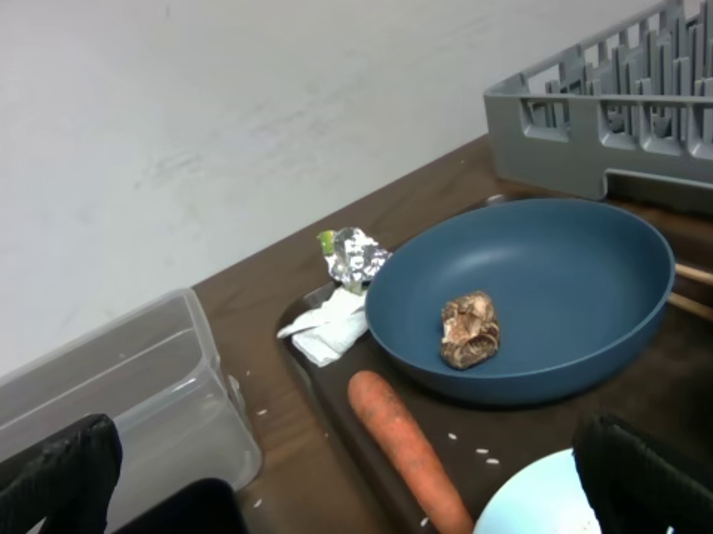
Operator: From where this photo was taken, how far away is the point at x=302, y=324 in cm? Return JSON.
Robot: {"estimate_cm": 41}
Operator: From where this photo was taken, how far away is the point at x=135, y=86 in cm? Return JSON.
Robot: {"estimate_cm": 52}
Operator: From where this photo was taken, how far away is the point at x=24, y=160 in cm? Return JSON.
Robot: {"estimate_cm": 49}
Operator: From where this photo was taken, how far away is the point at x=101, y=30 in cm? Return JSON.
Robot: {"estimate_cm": 49}
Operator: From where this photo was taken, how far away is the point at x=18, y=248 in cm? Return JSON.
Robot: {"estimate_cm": 51}
